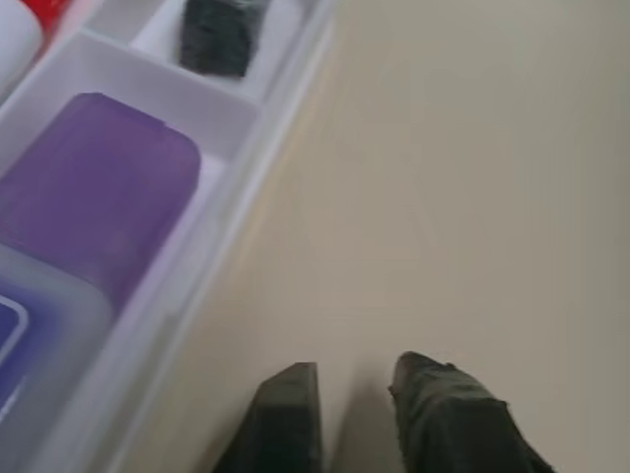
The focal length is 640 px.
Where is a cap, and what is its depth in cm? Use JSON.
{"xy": [92, 199], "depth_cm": 9.8}
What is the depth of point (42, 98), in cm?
11.6
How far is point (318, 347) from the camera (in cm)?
11.5
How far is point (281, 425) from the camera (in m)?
0.082
